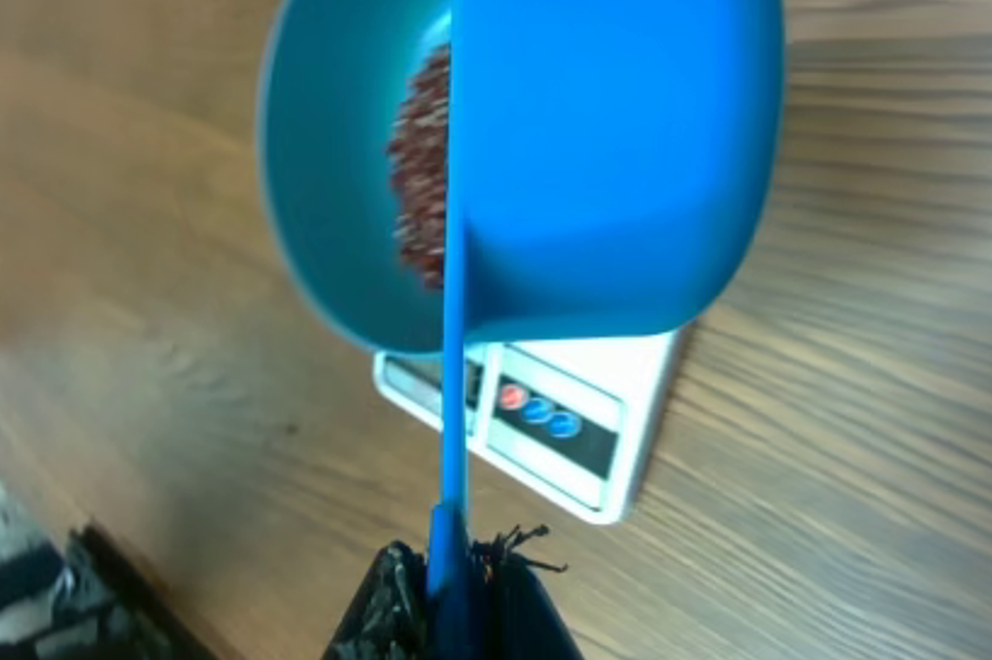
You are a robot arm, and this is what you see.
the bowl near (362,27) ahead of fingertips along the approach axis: 27.7 cm.
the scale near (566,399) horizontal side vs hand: Right.
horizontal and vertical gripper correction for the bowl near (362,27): Left 5.0 cm; up 3.9 cm.
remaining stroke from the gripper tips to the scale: 21.8 cm.
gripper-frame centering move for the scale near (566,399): Right 3.7 cm; down 10.6 cm.
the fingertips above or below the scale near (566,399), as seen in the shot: Below.
